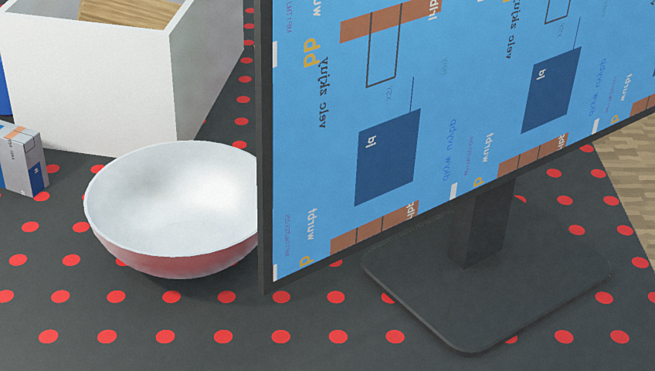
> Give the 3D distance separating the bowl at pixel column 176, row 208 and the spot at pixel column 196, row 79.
From the bowl at pixel column 176, row 208 to the spot at pixel column 196, row 79 it is 7.3 inches.
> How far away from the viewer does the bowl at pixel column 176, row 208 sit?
The bowl at pixel column 176, row 208 lies at roughly 38.7 inches from the camera.
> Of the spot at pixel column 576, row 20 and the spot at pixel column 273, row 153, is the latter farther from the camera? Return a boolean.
false
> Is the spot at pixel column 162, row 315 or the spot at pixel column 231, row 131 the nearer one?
Of the spot at pixel column 162, row 315 and the spot at pixel column 231, row 131, the shallower in depth is the spot at pixel column 162, row 315.
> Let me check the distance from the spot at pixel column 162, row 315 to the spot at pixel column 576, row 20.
The vector from the spot at pixel column 162, row 315 to the spot at pixel column 576, row 20 has a length of 18.4 inches.
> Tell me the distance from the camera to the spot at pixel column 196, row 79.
The camera sees the spot at pixel column 196, row 79 at a depth of 42.8 inches.
